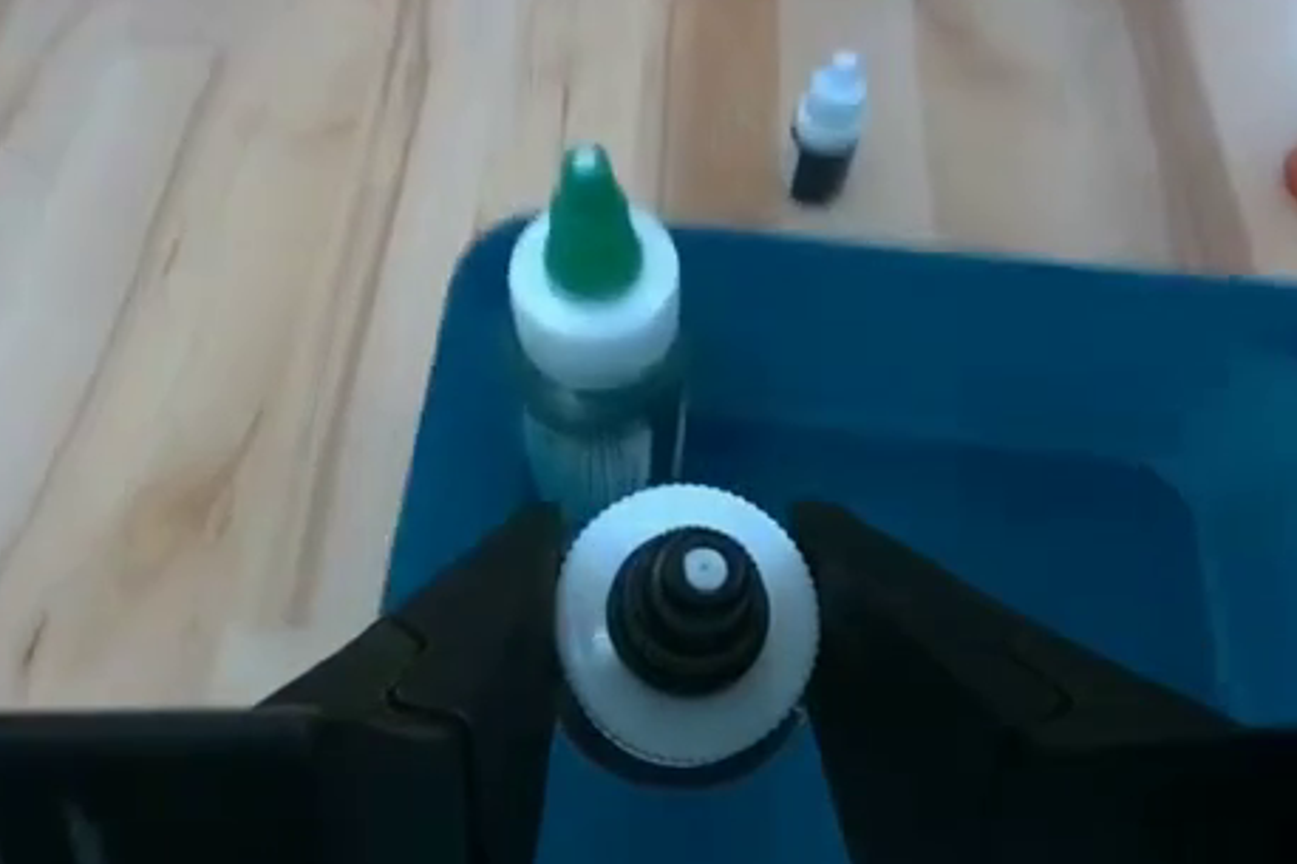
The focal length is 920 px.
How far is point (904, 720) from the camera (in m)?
0.07
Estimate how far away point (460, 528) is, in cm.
18.3
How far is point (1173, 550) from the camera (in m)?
0.22
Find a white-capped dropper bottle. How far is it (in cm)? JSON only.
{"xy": [686, 630], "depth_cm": 8.5}
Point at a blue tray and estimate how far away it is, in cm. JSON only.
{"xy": [1049, 480], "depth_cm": 22.8}
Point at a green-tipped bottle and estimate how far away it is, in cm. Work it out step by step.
Pixel: (596, 318)
Edges: (520, 335), (678, 331)
Size in the image = √((678 - 520)² + (335 - 331)²) = 158 px
Actual size ≈ 2.6 cm
Depth = focal length × actual size / size in the image = 920 × 2.6 / 158 = 15.1 cm
